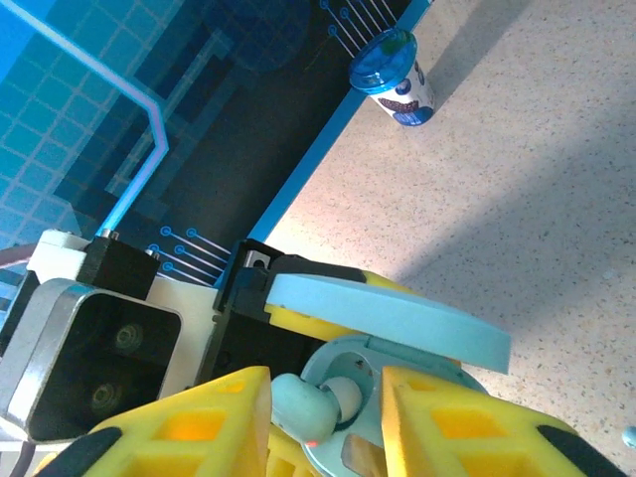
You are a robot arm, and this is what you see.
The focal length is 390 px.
How long do you think the blue-lidded cup is? (Unit: millimeters)
Answer:
123 millimeters
Can you estimate how wide the blue-lidded cup actually is? (Unit: millimeters)
Answer:
82 millimeters
Given the blue-lidded cup and the earbud, return the one farther from the camera.
Answer:
the blue-lidded cup
